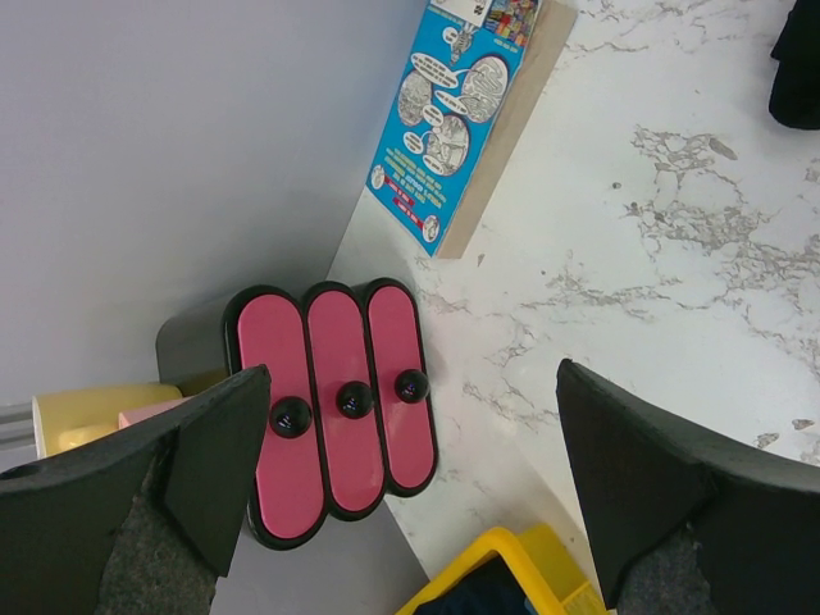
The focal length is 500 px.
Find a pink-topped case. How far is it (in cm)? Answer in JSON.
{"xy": [335, 410], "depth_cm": 40.0}
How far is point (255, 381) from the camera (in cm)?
13.5
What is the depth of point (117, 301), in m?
0.458
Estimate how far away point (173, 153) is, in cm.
38.8
